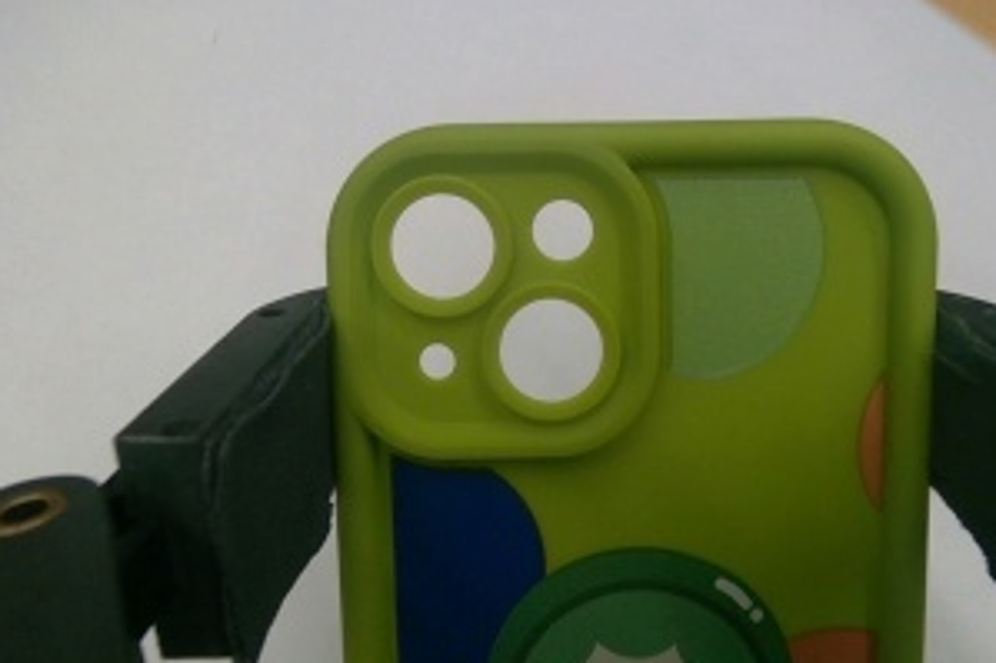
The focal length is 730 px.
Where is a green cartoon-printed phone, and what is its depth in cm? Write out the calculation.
Location: (631, 294)
Endpoints: (338, 401), (927, 401)
Span in the image = 927 - 338 = 589 px
Actual span: about 6.9 cm
Distance from the camera = focal length * actual span / span in the image = 730 * 6.9 / 589 = 8.6 cm
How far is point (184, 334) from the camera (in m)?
0.198
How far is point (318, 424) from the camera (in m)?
0.080
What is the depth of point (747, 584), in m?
0.087
